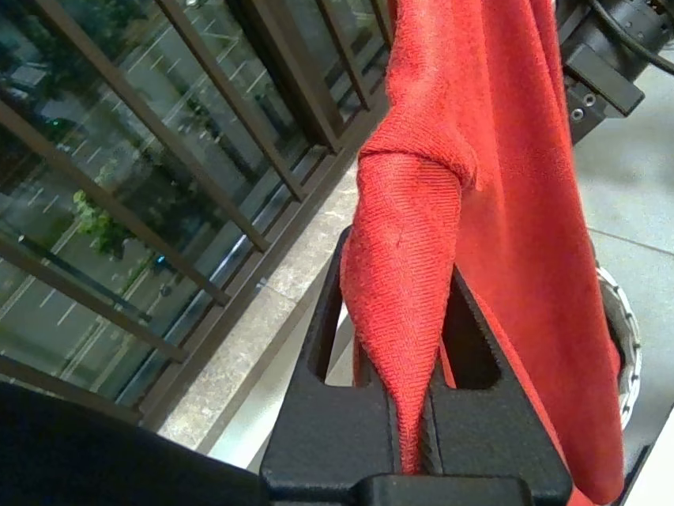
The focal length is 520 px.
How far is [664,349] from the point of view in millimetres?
949

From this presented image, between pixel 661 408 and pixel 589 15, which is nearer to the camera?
pixel 589 15

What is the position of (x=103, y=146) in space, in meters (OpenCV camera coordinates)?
(-0.346, -0.158, 0.762)

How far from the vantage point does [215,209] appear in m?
0.937

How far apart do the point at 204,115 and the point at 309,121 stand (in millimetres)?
224

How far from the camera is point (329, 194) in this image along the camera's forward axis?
1075 mm

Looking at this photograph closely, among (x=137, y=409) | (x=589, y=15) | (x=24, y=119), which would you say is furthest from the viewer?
(x=137, y=409)

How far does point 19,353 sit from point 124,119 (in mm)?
388

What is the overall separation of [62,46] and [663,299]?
3.669 ft

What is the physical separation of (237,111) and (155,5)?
0.664ft

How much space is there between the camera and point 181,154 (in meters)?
0.844

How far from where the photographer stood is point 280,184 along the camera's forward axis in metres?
1.038

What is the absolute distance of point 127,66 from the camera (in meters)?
0.751

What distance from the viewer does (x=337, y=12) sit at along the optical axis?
3.226 feet

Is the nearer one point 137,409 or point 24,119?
point 24,119

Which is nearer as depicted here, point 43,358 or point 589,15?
point 589,15

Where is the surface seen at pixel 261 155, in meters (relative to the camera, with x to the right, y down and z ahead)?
(-0.143, -0.185, 0.975)

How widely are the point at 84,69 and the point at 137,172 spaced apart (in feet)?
0.558

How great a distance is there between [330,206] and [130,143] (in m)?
0.418

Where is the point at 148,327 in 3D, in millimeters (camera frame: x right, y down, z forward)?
(-334, 133, 912)

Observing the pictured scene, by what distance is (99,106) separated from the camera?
2.407 ft

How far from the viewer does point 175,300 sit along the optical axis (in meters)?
0.946

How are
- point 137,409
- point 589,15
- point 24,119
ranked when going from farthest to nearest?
point 137,409 > point 24,119 > point 589,15
